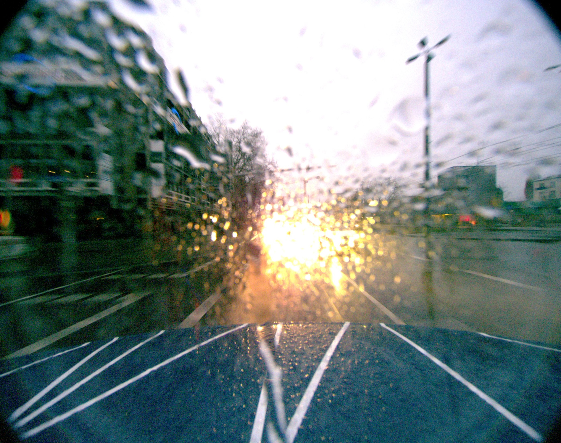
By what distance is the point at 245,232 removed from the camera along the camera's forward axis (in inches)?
1105

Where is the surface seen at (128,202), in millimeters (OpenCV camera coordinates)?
(-13231, -1838, 17016)

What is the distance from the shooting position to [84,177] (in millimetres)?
18661

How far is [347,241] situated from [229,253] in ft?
22.8

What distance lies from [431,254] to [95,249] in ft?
77.6

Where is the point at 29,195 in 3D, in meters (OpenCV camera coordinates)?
(-19.56, -2.17, 15.26)

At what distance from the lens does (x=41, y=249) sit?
1411 cm

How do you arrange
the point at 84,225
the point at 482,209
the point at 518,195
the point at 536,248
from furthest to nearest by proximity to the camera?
1. the point at 482,209
2. the point at 84,225
3. the point at 518,195
4. the point at 536,248

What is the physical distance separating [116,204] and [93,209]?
6.57 meters

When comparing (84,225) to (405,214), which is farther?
(405,214)

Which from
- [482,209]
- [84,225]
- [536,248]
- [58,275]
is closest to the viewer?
[58,275]

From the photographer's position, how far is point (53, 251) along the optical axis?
12709 millimetres

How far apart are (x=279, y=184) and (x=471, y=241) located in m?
28.7

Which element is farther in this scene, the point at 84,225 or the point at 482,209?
the point at 482,209

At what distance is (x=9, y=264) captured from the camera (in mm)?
8928

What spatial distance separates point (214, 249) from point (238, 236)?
9.63 m

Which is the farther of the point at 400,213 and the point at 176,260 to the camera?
the point at 400,213

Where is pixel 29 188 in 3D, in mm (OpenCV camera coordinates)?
(-20726, -2864, 16218)

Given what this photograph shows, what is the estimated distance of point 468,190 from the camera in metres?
45.4

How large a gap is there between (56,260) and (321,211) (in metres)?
40.8

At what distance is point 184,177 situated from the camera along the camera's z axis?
2736 centimetres

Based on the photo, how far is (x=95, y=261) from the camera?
9297 mm

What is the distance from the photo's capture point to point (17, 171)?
57.9 feet
